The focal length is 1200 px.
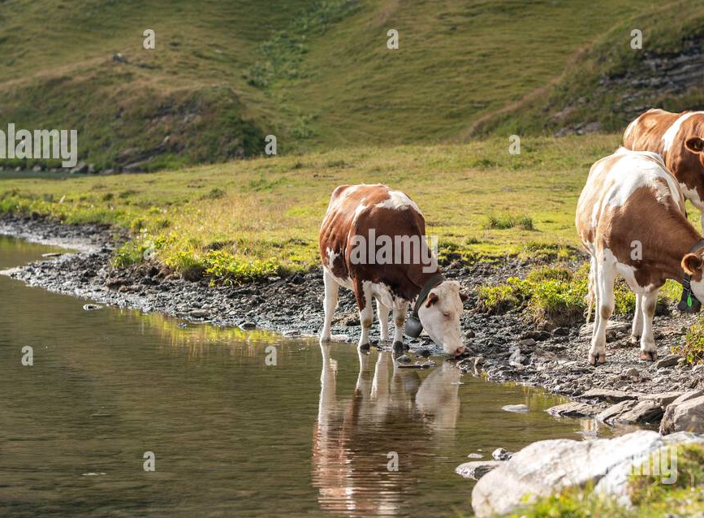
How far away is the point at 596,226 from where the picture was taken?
16456 millimetres

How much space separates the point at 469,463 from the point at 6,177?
5702 cm

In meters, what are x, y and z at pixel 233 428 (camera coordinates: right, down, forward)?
(-1.48, 2.11, 14.99)

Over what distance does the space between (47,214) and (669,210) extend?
101 feet

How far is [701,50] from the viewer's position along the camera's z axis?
209ft

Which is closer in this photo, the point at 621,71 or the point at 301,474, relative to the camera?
the point at 301,474

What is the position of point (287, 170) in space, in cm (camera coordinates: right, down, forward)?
(-259, -356, 4882)

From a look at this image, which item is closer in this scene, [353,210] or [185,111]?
[353,210]

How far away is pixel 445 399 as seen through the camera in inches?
644

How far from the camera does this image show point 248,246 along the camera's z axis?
89.4 feet

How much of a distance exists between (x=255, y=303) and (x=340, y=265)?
5.34m

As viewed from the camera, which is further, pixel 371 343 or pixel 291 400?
pixel 371 343

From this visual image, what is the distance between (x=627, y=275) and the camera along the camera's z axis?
53.1 feet

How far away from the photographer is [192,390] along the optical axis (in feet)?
56.4

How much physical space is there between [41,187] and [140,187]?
19.6 feet

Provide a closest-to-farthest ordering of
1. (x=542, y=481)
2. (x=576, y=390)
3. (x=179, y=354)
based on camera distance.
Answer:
(x=542, y=481) → (x=576, y=390) → (x=179, y=354)

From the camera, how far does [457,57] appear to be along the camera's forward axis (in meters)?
79.6

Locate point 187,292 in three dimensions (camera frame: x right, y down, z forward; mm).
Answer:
(-3491, 720, 25690)

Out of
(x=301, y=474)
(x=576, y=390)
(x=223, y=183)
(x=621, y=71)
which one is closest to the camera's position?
(x=301, y=474)

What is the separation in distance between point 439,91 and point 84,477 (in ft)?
209

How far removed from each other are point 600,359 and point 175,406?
609cm

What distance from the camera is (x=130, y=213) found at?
128 feet

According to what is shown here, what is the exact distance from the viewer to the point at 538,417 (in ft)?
49.5
